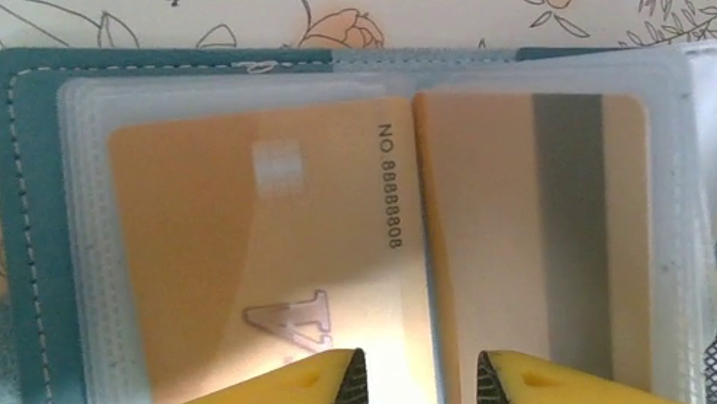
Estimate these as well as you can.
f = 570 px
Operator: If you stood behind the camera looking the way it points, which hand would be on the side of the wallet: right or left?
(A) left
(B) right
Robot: (A) left
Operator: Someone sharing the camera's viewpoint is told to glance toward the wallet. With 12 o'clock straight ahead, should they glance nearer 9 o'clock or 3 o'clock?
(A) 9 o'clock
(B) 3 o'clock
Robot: (A) 9 o'clock
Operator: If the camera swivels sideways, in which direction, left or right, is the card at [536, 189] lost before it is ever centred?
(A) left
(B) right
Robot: (A) left
